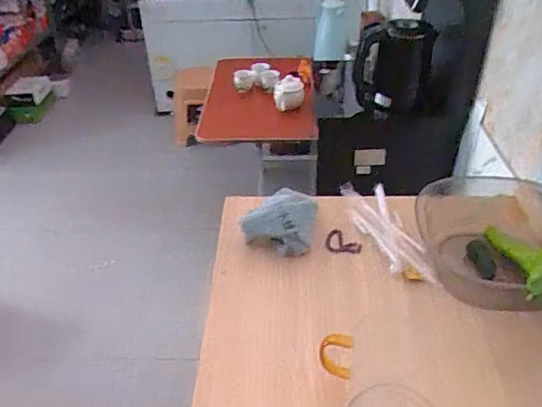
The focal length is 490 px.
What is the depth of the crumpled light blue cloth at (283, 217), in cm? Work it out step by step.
Edges: (239, 222), (315, 221)
Actual size ≈ 11.2 cm
Size in the image = √((315 − 239)² + (222 − 221)²) = 76 px
Distance = focal length × actual size / size in the image = 490 × 11.2 / 76 = 72.2 cm
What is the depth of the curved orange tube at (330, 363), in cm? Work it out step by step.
Edges: (337, 333), (337, 377)
Actual size ≈ 4.6 cm
Size in the image = 377 − 333 = 44 px
Distance = focal length × actual size / size in the image = 490 × 4.6 / 44 = 51.2 cm
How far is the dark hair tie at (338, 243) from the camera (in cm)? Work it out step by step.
Edges: (328, 232), (359, 253)
Actual size ≈ 5.4 cm
Size in the image = √((359 − 328)² + (253 − 232)²) = 37 px
Distance = focal length × actual size / size in the image = 490 × 5.4 / 37 = 71.5 cm
